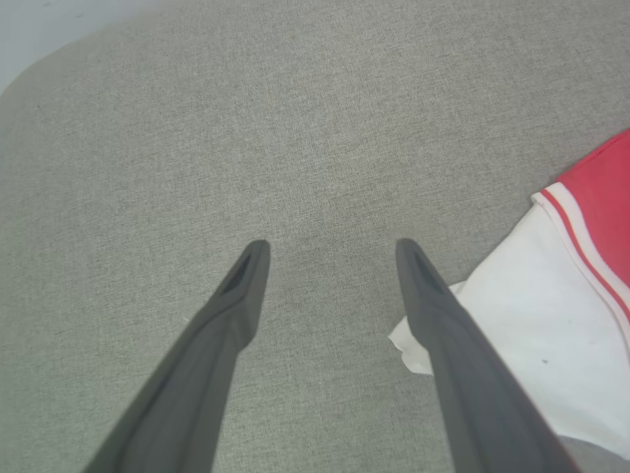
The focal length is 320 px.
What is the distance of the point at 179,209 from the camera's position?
9.12 inches

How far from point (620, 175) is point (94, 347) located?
353mm

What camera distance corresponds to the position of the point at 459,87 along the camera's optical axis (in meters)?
0.209

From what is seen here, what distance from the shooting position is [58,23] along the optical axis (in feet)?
1.460

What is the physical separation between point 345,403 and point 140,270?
0.527 feet

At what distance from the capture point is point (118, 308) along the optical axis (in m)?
0.227

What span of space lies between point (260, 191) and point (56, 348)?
0.589ft

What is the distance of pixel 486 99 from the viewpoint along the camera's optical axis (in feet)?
0.665

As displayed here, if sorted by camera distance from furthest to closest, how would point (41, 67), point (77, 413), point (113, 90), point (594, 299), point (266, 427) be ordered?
1. point (41, 67)
2. point (113, 90)
3. point (77, 413)
4. point (266, 427)
5. point (594, 299)

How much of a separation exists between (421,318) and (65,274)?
0.871 feet

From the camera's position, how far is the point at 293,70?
0.240 meters

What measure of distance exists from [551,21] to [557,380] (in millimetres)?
246

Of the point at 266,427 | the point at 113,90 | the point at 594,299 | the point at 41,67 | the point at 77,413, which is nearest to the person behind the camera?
the point at 594,299

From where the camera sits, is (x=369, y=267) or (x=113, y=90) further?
(x=113, y=90)

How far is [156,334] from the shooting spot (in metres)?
0.217

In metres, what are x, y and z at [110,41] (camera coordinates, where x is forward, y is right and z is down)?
(0.298, -0.188, -0.179)

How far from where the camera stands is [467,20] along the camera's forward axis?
222 millimetres

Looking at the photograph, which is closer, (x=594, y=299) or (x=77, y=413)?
(x=594, y=299)

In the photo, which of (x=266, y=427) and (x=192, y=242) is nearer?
(x=266, y=427)

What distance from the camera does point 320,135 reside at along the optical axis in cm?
22.1

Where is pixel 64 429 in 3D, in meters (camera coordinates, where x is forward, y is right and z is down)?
(0.223, -0.167, 0.129)

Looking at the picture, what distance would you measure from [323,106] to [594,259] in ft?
0.641

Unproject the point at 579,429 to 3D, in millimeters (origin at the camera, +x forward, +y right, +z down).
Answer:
(159, 145, 107)
